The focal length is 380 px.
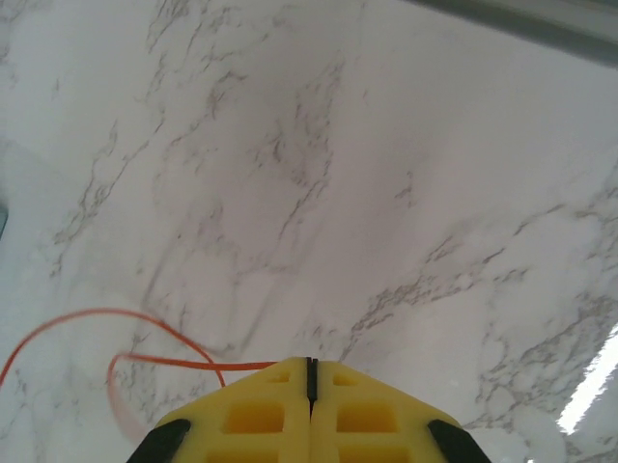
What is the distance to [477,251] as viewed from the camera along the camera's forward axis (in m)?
0.15

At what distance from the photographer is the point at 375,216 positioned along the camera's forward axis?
162 millimetres

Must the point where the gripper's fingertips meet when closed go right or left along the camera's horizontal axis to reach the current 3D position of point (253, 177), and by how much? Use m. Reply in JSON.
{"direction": "left", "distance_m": 0.027}

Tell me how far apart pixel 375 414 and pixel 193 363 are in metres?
0.14

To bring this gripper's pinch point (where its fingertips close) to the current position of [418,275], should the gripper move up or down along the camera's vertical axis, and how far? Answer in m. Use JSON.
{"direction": "up", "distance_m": 0.019}

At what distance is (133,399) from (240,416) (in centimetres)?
16.0

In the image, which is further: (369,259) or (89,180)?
(89,180)

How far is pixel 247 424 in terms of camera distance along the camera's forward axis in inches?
2.86

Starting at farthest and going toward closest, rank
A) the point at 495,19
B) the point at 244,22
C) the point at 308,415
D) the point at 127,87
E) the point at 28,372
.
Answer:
the point at 28,372 > the point at 127,87 > the point at 244,22 > the point at 495,19 > the point at 308,415

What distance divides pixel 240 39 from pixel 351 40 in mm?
55

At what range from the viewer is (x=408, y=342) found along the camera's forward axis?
157mm

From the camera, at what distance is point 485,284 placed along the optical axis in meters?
0.15

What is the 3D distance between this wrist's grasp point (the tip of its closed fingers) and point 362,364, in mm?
76

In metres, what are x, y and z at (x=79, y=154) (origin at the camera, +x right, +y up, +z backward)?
(-0.130, 0.045, -0.214)

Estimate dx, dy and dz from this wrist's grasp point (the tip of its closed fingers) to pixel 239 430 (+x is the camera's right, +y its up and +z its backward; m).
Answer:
(-0.013, -0.002, 0.022)

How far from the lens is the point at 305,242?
0.17m

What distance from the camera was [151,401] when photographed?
0.20 metres

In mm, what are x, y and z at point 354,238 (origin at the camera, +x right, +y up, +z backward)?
(20, -2, -165)

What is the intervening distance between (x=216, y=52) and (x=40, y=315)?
18.1 centimetres

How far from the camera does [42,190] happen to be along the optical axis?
8.76 inches

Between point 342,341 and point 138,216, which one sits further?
point 138,216

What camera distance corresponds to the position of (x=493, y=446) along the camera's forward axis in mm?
147

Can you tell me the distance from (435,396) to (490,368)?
2.4cm

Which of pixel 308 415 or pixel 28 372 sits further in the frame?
pixel 28 372

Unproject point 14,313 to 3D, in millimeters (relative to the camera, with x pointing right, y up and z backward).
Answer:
(-178, -48, -228)

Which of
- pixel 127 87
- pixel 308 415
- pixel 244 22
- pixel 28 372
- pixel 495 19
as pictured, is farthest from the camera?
pixel 28 372

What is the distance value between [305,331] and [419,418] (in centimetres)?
10.9
